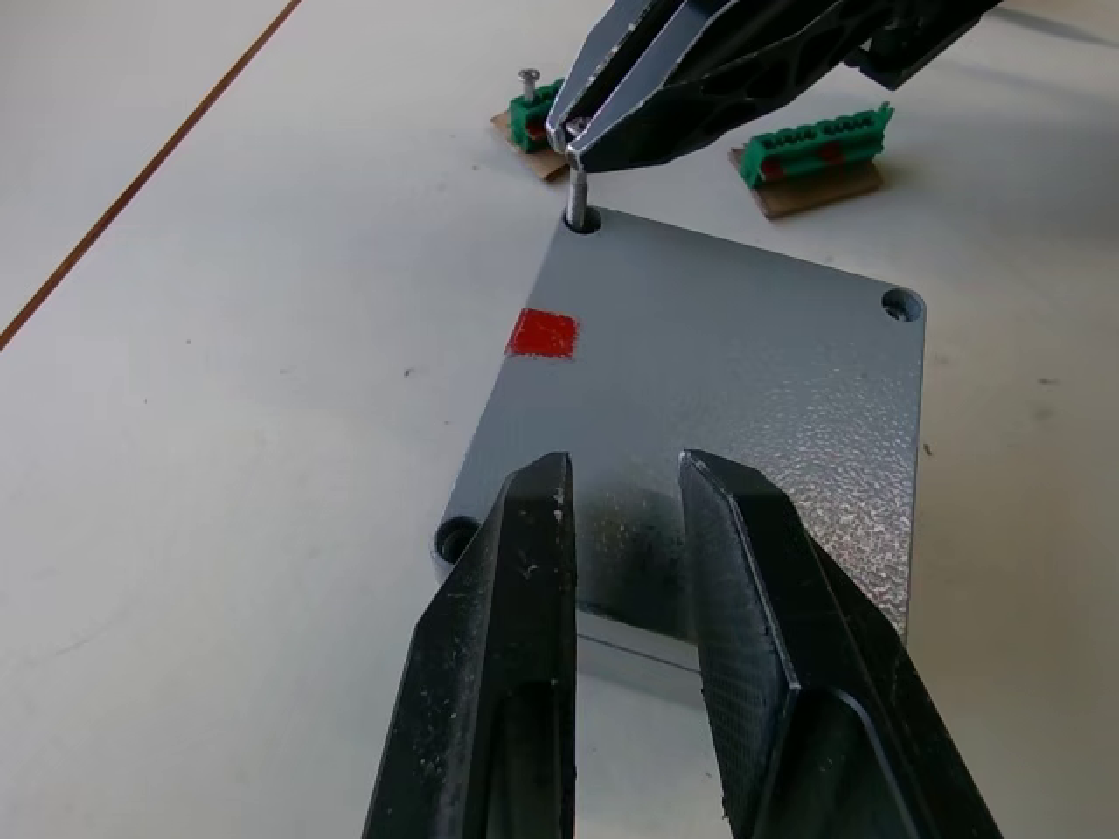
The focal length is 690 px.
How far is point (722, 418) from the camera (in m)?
0.118
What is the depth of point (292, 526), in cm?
15.7
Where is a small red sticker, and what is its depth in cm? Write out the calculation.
Location: (542, 332)
Edge pixels: (513, 330), (576, 341)
Apparent span = sqrt((576 - 513)^2 + (341 - 330)^2) = 64 px
True span: about 1.2 cm
Distance from the camera = focal length * true span / apparent span = 690 * 1.2 / 64 = 12.9 cm
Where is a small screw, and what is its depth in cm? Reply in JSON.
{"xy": [530, 77], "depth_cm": 20.1}
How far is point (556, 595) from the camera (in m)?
0.065
